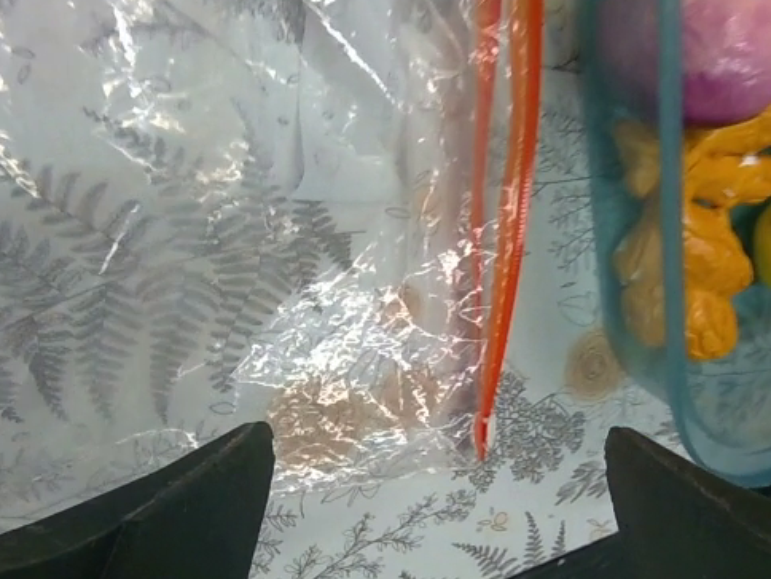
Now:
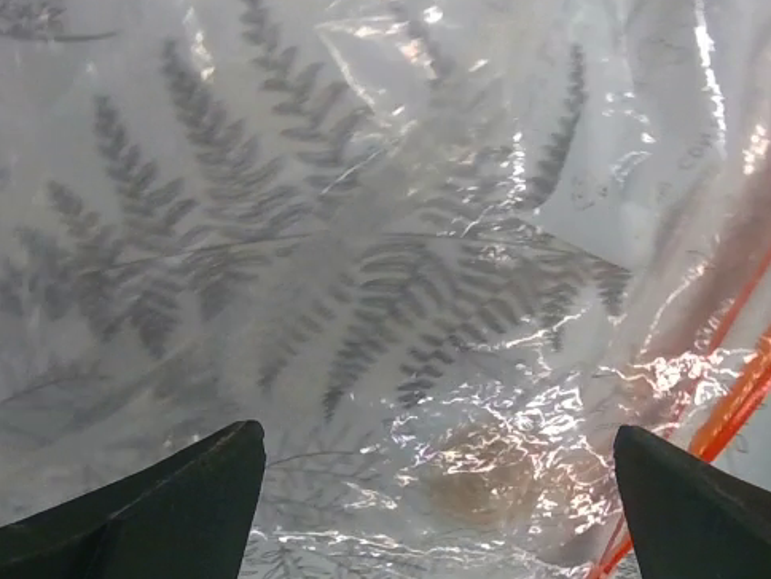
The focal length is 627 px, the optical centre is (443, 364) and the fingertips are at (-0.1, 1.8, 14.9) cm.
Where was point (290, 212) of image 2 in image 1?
[70, 277]
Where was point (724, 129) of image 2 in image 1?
[389, 92]
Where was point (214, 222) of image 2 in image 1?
[13, 301]
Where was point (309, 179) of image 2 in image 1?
[74, 248]
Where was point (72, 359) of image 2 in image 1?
out of view
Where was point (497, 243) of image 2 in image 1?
[240, 249]
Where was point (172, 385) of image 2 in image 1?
[30, 434]
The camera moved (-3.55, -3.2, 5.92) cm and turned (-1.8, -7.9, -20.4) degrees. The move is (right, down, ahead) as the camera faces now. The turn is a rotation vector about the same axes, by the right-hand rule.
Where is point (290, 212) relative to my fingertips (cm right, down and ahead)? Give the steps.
In image 1: (70, 277)
Lens distortion: small
Without the rotation = (70, 277) rotated by (1.8, 7.9, 20.4) degrees = (227, 160)
Disparity in x = 227 - 290 = -63 px
Pixels from centre = 227 - 443 = -216 px
Depth = (focal length × move right - pixels from centre × move ahead) / disparity = (627 × (-3.55) - (-216) × 5.92) / (-63) = (-2225.85 - (-1278.72)) / (-63) = -947.13 / (-63) = 15.0 cm
Right of the camera = (x - centre x) × depth / focal length = (290 - 443) × 15.0 / 627 = -3.7 cm
Down from the camera = (y - centre y) × depth / focal length = (212 - 364) × 15.0 / 627 = -3.6 cm
Offset = (right, down, depth) - fingertips = (-3.7, -3.6, 15.0) - (-0.1, 1.8, 14.9) = (-3.6, -5.4, 0.1) cm
Would closing now pinch that exact spot? no
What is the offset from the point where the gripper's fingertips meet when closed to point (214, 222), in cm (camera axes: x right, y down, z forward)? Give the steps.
In image 1: (13, 301)
Lens distortion: small
Without the rotation = (13, 301) rotated by (1.8, 7.9, 20.4) degrees = (173, 165)
Disparity in y = 165 - 222 = -57 px
Pixels from centre = 165 - 364 = -199 px
Depth = (focal length × move down - pixels from centre × move ahead) / disparity = (627 × (-3.2) - (-199) × 5.92) / (-57) = (-2006.4 - (-1178.08)) / (-57) = -828.32 / (-57) = 14.5 cm
Right of the camera = (x - centre x) × depth / focal length = (214 - 443) × 14.5 / 627 = -5.3 cm
Down from the camera = (y - centre y) × depth / focal length = (222 - 364) × 14.5 / 627 = -3.3 cm
Offset = (right, down, depth) - fingertips = (-5.3, -3.3, 14.5) - (-0.1, 1.8, 14.9) = (-5.2, -5.1, -0.4) cm
Would closing now pinch that exact spot? no
